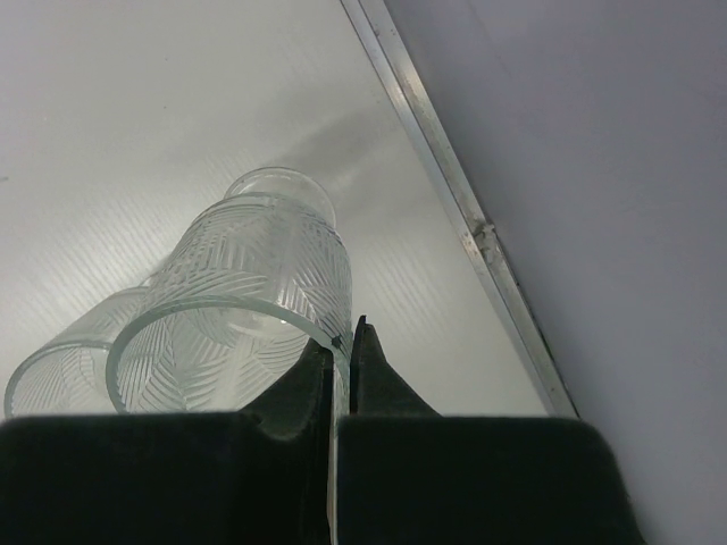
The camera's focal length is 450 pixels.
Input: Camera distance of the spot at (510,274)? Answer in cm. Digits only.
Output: 32.5
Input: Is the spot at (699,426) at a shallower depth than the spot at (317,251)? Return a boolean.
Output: False
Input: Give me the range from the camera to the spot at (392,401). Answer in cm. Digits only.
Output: 8.4
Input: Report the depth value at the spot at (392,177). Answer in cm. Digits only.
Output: 27.7
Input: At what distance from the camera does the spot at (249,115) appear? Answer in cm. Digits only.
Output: 25.8
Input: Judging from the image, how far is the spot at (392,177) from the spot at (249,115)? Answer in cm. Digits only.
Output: 9.2
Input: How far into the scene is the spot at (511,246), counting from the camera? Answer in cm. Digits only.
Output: 29.8
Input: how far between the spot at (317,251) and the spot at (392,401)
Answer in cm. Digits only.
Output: 7.3
